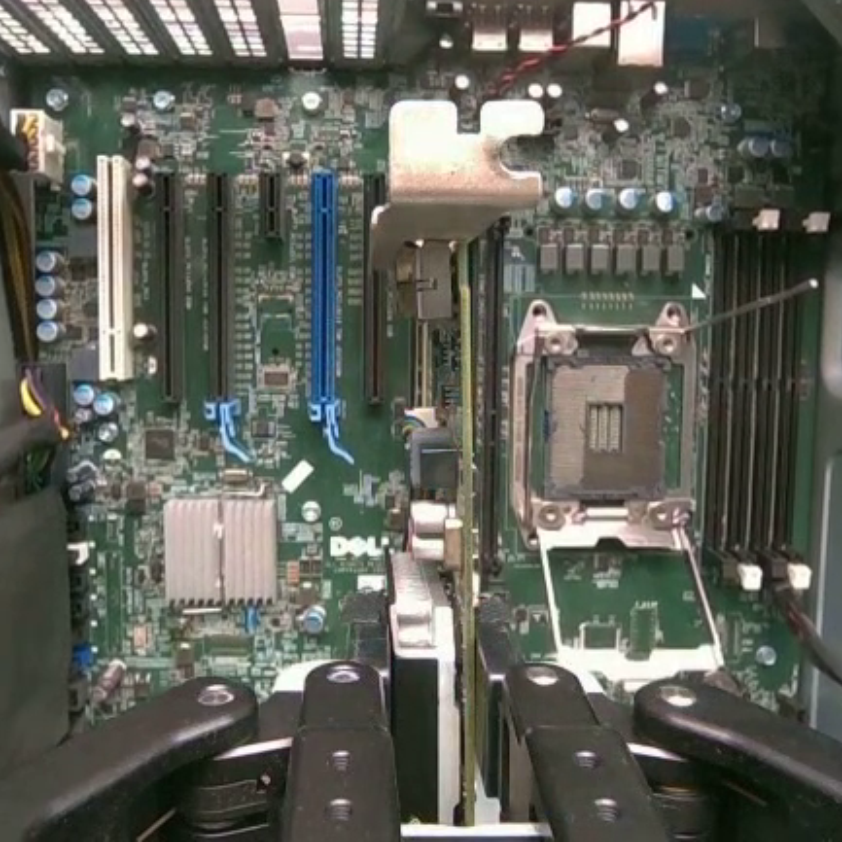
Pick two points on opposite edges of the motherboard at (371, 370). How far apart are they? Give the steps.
Physical size: about 30.8 cm
Edges: (69, 375), (816, 363)
Size in the image = sqrt((816 - 69)^2 + (375 - 363)^2) = 747 px
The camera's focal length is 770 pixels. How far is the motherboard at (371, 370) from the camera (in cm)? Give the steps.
Depth = focal length * physical size / size in the image = 770 * 30.8 / 747 = 31.7 cm
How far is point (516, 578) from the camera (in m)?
0.320
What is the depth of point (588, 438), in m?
0.316
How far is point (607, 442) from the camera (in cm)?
31.7
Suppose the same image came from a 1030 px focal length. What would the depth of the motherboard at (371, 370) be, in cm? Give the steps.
Depth = focal length * physical size / size in the image = 1030 * 30.8 / 747 = 42.5 cm
